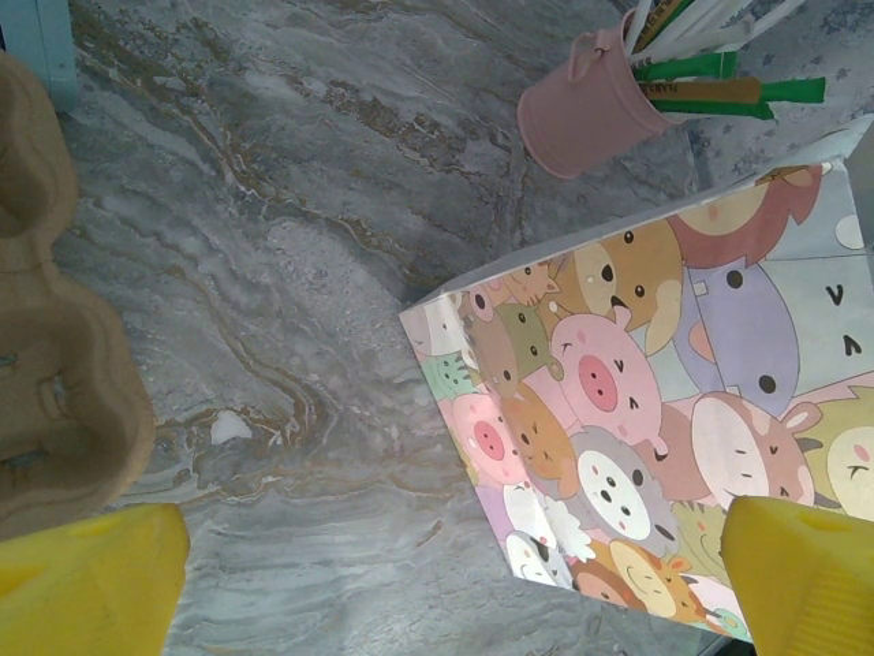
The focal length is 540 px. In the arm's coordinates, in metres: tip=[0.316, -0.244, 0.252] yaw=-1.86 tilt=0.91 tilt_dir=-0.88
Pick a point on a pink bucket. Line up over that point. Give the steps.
Pink bucket: pixel (587, 112)
Going straight down, the gripper lands at: (190, 494)
Offset right in the picture ≈ 0.244 m
Offset up in the picture ≈ 0.291 m
Picture right, in the arm's axes = (cos(yaw), sin(yaw)) = (cos(-1.86), sin(-1.86)) = (-0.285, -0.958)
Picture up, in the arm's axes = (-sin(yaw), cos(yaw)) = (0.958, -0.285)
Move = offset right × picture right + offset up × picture up = 0.244 × (-0.285, -0.958) + 0.291 × (0.958, -0.285) = (0.209, -0.317) m
Goal = tip + move = (0.316, -0.244) + (0.209, -0.317) = (0.525, -0.561) m
Length of the move = √(0.209² + (-0.317)²) = 0.380 m
Lined up already (within 0.02 m)? 0.380 ≥ 0.02, so no
